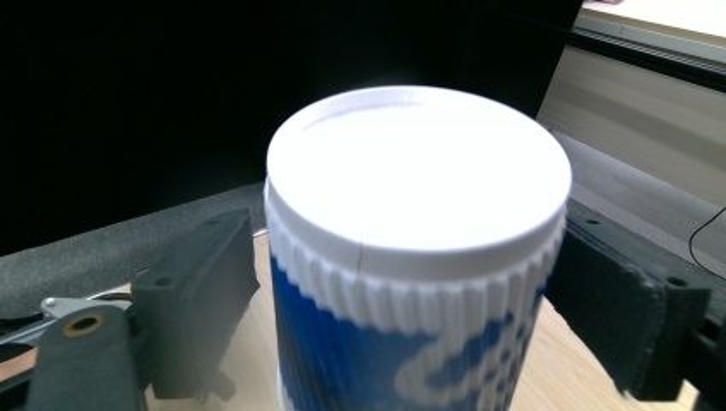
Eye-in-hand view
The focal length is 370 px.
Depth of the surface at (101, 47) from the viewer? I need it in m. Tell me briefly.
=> Along the camera's viewing axis, the surface at (101, 47) is 0.665 m out.
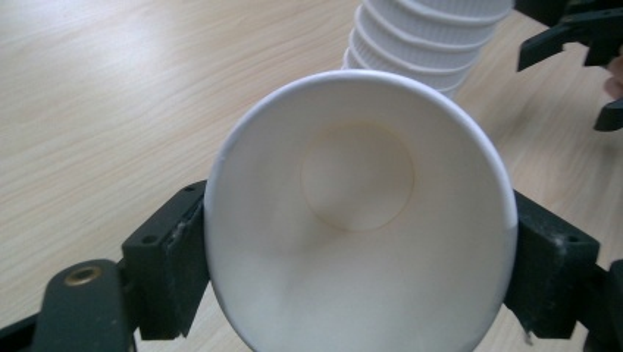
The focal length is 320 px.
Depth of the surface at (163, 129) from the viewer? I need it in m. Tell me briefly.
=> Along the camera's viewing axis, the surface at (163, 129) is 0.254 m out.
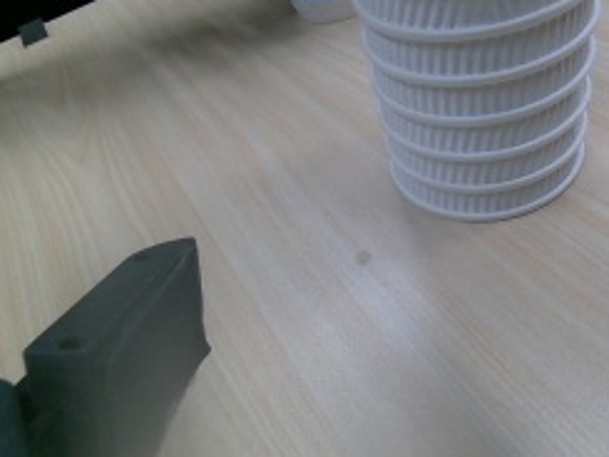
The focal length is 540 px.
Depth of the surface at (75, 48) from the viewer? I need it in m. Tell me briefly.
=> Along the camera's viewing axis, the surface at (75, 48) is 0.423 m out.
